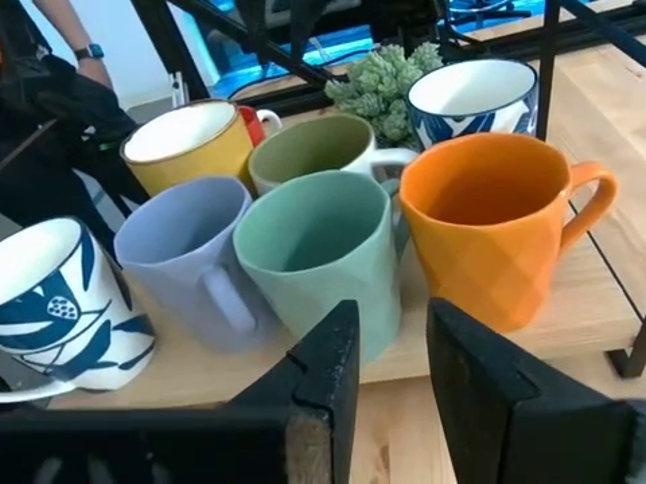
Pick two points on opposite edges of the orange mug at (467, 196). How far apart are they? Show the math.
True size ≈ 9.6 cm
Opposite edges: (414, 160), (558, 258)
Size in the image = sqrt((558 - 414)^2 + (258 - 160)^2) = 174 px
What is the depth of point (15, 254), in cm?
27.8
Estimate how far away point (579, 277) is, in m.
0.286
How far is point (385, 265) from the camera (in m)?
0.235
